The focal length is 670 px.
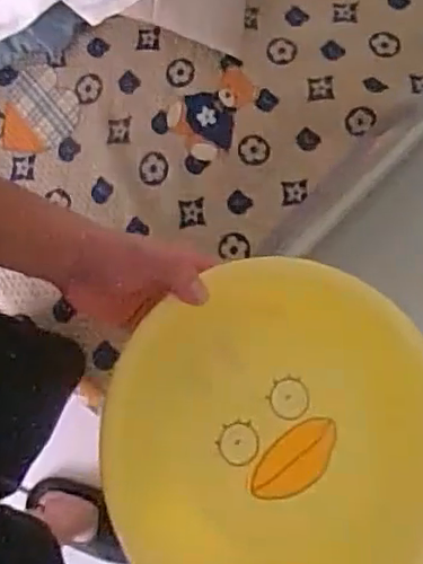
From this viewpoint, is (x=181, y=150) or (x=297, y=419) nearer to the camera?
(x=297, y=419)

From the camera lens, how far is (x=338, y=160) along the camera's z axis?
1.14 metres

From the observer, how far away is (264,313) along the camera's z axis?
54.4cm

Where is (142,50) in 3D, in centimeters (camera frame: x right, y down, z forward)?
(-12.4, -41.4, 115.5)

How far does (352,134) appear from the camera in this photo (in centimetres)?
114.5

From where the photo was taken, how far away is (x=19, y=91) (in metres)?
1.14

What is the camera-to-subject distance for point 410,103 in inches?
45.50

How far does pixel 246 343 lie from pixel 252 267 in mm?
78

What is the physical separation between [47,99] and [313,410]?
32.27 inches

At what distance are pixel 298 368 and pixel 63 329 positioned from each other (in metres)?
0.63

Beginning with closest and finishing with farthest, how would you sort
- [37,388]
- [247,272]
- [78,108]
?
[247,272]
[37,388]
[78,108]

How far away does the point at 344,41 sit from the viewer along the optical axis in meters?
1.17

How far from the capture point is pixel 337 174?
1.14 metres

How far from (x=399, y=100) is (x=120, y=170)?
504 mm

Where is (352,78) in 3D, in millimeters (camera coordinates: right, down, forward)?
(251, -357, 1151)

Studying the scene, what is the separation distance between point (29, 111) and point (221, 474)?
0.81 metres

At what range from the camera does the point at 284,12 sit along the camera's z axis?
3.865ft

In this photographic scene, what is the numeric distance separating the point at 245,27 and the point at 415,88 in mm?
325

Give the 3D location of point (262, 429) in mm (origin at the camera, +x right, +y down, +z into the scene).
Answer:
(38, 106, 542)

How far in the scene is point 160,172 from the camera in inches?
44.19

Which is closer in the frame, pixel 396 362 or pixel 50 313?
pixel 396 362

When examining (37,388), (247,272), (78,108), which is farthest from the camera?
(78,108)

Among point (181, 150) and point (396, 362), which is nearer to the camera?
point (396, 362)
